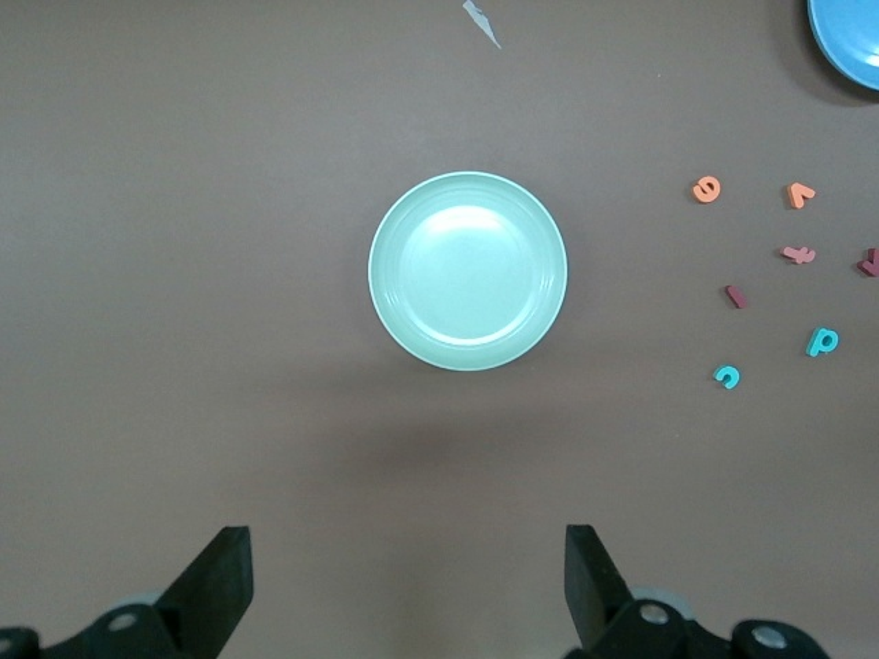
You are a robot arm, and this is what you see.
How about the green plate at (469, 264), does it exceed 11 inches across? -> nope
From this vantage point, how far off is the green plate at (469, 264)? [inches] Leave out the unit. -> 21.4
